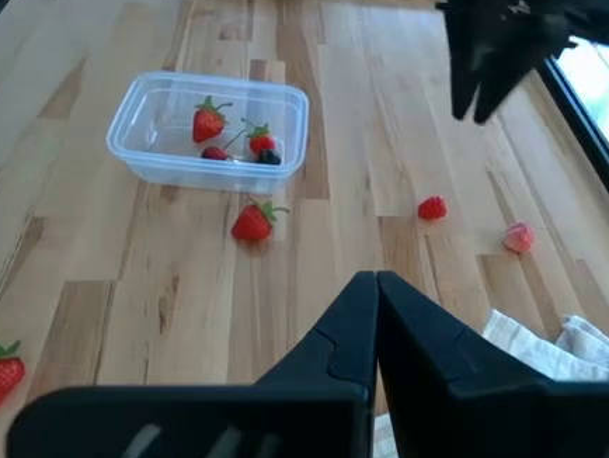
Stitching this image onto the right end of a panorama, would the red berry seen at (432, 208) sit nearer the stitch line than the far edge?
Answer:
no
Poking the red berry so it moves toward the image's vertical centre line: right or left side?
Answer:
right
